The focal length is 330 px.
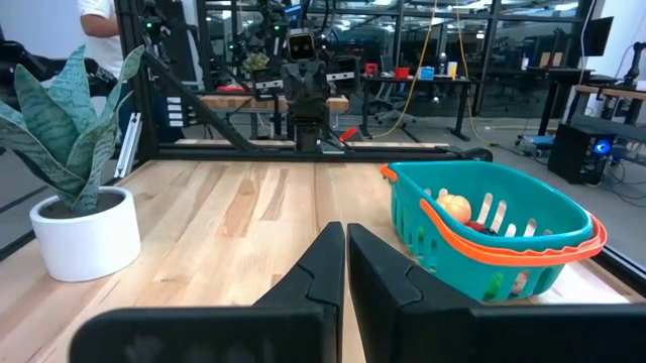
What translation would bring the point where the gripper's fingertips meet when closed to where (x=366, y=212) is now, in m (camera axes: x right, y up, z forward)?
(0.063, -0.035, 0.421)

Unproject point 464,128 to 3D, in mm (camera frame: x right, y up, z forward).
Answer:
(2204, 777, 5034)

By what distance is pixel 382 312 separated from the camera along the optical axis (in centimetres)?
7.4

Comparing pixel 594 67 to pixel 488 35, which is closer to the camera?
pixel 594 67

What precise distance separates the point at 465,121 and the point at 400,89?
1.222 m

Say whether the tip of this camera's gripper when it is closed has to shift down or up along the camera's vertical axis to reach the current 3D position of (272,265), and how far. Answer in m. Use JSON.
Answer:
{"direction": "down", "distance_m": 0.084}

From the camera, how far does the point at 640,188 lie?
294.5 cm

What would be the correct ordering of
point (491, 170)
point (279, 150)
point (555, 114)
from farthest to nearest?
1. point (555, 114)
2. point (279, 150)
3. point (491, 170)

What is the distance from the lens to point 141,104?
0.696 meters

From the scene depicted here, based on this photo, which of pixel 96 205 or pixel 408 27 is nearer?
pixel 96 205

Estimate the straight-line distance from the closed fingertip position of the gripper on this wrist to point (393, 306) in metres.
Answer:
0.044

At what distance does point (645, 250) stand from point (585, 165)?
3.923ft

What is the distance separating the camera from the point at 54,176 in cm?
32.4

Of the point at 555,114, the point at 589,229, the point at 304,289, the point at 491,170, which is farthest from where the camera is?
the point at 555,114

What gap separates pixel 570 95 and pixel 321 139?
390.9cm

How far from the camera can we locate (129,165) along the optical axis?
26.25 inches

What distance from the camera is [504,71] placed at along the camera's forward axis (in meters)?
4.700

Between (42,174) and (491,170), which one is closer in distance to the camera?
(42,174)

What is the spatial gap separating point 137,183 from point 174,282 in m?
0.338

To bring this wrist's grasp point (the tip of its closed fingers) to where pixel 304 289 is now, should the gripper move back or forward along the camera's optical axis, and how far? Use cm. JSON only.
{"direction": "back", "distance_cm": 4.5}

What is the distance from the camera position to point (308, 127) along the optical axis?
74.7 cm

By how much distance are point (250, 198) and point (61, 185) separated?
278 mm

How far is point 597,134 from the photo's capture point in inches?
113.72

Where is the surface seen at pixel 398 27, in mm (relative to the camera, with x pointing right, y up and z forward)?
(1051, 2069, 4473)

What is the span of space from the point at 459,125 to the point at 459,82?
2.699 feet

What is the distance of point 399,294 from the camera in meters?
0.064

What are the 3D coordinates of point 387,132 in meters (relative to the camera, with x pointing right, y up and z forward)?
(0.941, 0.666, 4.710)
